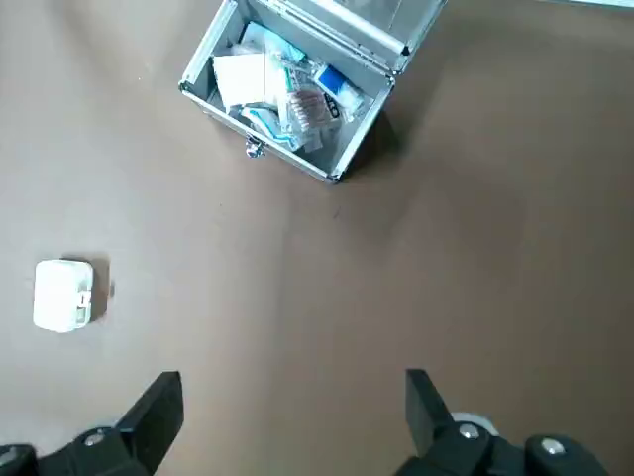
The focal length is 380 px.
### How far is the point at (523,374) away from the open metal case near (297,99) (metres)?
My estimate is 0.587 m.

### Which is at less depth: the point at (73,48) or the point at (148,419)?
Pretty sure it's the point at (148,419).

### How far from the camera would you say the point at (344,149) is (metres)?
0.618 m or so.

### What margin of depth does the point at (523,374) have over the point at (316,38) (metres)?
Approximately 0.135 m.

